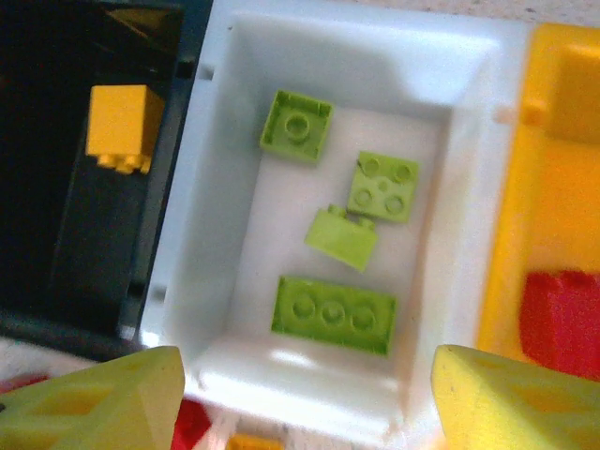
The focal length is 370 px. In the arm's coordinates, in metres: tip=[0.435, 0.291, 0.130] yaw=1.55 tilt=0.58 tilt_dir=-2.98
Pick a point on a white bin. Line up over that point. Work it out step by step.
White bin: at (309, 37)
Spot straight below the gripper: (330, 315)
Offset right in the image ≈ -0.002 m
Offset up in the image ≈ 0.119 m
Image right, in the arm's axes = (cos(yaw), sin(yaw)) = (cos(1.55), sin(1.55)) = (0.021, 1.000)
Image up, in the arm's axes = (-sin(yaw), cos(yaw)) = (-1.000, 0.021)
Move = offset right × image right + offset up × image up = -0.002 × (0.021, 1.000) + 0.119 × (-1.000, 0.021) = (-0.119, 0.000) m
Target = tip + move = (0.435, 0.291) + (-0.119, 0.000) = (0.316, 0.291) m
Distance to move = √((-0.119)² + 0.000²) = 0.119 m
Lined up before moving (within 0.02 m)? 0.119 ≥ 0.02, so no
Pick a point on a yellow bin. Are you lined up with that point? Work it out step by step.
Yellow bin: at (511, 262)
Spot straight below the gripper: (330, 315)
Offset right in the image ≈ 0.065 m
Offset up in the image ≈ 0.025 m
Image right, in the arm's axes = (cos(yaw), sin(yaw)) = (cos(1.55), sin(1.55)) = (0.021, 1.000)
Image up, in the arm's axes = (-sin(yaw), cos(yaw)) = (-1.000, 0.021)
Move = offset right × image right + offset up × image up = 0.065 × (0.021, 1.000) + 0.025 × (-1.000, 0.021) = (-0.024, 0.066) m
Target = tip + move = (0.435, 0.291) + (-0.024, 0.066) = (0.411, 0.357) m
Distance to move = √((-0.024)² + 0.066²) = 0.070 m
Lined up (within 0.02 m)? 0.070 ≥ 0.02, so no
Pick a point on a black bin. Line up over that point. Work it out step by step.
Black bin: at (84, 244)
Spot straight below the gripper: (330, 315)
Offset right in the image ≈ -0.154 m
Offset up in the image ≈ 0.043 m
Image right, in the arm's axes = (cos(yaw), sin(yaw)) = (cos(1.55), sin(1.55)) = (0.021, 1.000)
Image up, in the arm's axes = (-sin(yaw), cos(yaw)) = (-1.000, 0.021)
Move = offset right × image right + offset up × image up = -0.154 × (0.021, 1.000) + 0.043 × (-1.000, 0.021) = (-0.046, -0.153) m
Target = tip + move = (0.435, 0.291) + (-0.046, -0.153) = (0.389, 0.138) m
Distance to move = √((-0.046)² + (-0.153)²) = 0.160 m
Lined up before moving (within 0.02 m)? 0.160 ≥ 0.02, so no
